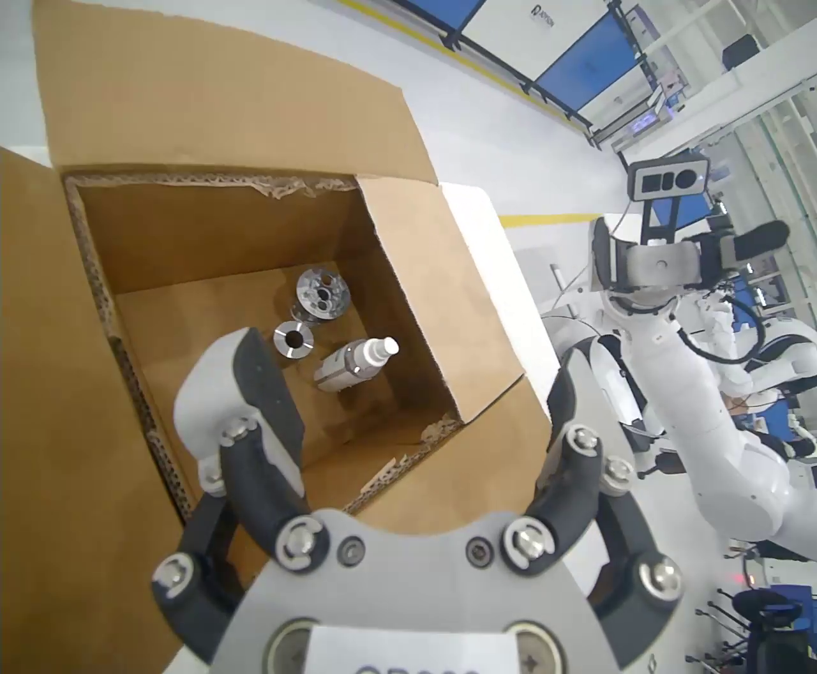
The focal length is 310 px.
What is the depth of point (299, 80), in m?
0.239
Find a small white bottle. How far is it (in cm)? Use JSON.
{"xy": [354, 364], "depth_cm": 27.4}
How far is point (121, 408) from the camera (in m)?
0.130
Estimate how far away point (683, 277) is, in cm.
25.5
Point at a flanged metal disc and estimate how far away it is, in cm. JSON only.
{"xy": [320, 295], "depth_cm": 32.4}
